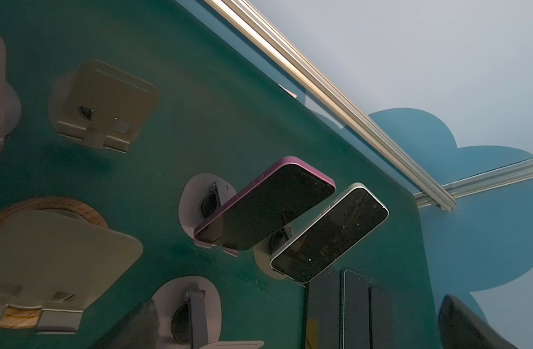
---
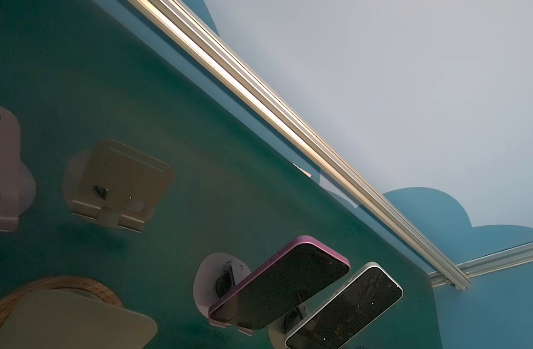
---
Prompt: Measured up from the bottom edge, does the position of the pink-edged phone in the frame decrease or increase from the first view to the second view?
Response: Decrease.

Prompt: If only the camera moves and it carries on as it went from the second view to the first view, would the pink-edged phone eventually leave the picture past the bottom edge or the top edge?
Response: The top edge.

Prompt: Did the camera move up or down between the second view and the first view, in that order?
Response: Down.

